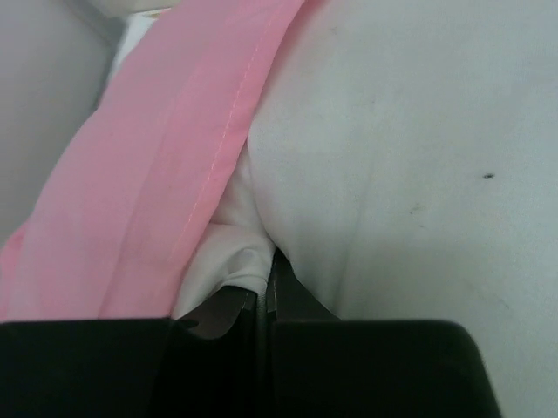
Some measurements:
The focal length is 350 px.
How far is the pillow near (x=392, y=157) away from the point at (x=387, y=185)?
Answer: 0.4 in
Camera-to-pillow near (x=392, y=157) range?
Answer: 4.6 in
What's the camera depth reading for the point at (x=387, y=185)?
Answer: 4.5 in
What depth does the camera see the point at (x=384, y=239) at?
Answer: 4.4 in
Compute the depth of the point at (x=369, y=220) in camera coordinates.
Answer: 4.5 in
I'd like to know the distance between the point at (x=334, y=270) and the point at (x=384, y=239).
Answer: 0.8 in
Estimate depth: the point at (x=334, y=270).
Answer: 4.4 in
